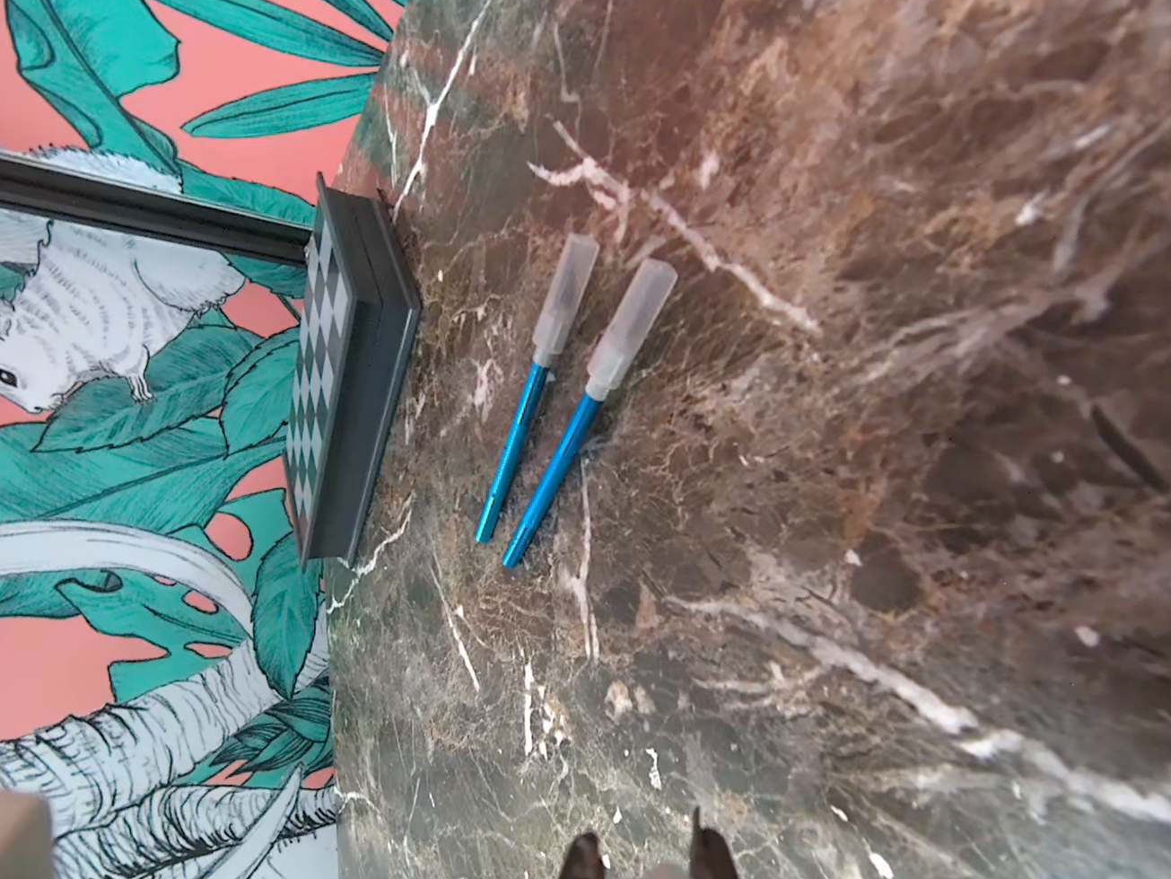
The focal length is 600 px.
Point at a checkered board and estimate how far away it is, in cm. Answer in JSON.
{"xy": [362, 294], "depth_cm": 34.9}
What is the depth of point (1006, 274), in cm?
11.4
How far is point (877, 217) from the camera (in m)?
0.134
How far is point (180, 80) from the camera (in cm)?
45.1
